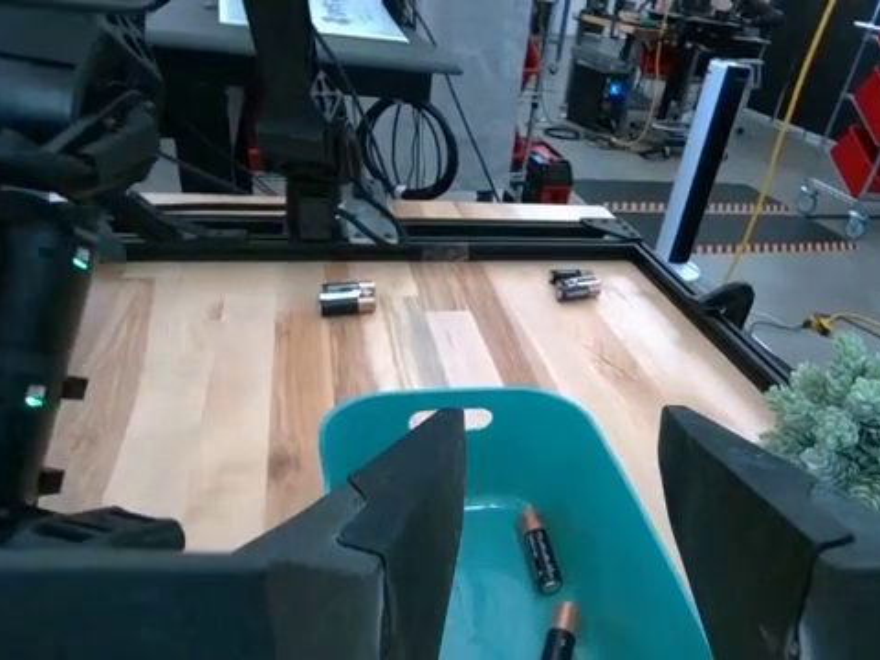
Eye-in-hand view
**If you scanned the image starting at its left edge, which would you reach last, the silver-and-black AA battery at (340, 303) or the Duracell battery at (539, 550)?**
the Duracell battery

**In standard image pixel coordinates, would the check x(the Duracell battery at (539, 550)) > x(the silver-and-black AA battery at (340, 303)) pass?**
yes

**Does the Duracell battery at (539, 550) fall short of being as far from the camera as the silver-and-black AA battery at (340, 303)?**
yes

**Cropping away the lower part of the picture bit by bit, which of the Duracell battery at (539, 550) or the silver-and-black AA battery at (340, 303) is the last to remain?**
the silver-and-black AA battery

